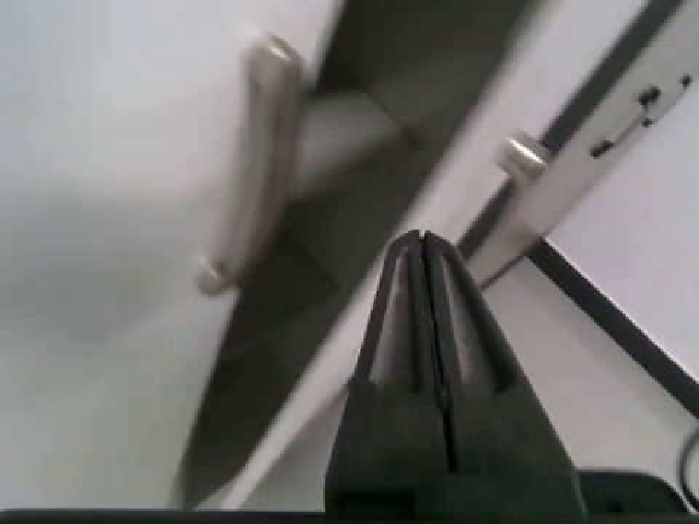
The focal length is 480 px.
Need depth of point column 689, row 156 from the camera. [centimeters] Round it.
92 cm
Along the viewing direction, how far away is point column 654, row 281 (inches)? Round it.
41 in
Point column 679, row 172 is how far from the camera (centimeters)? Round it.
95 cm
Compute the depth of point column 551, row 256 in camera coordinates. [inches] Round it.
47 in
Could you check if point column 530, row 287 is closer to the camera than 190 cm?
yes
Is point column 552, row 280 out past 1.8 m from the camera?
no
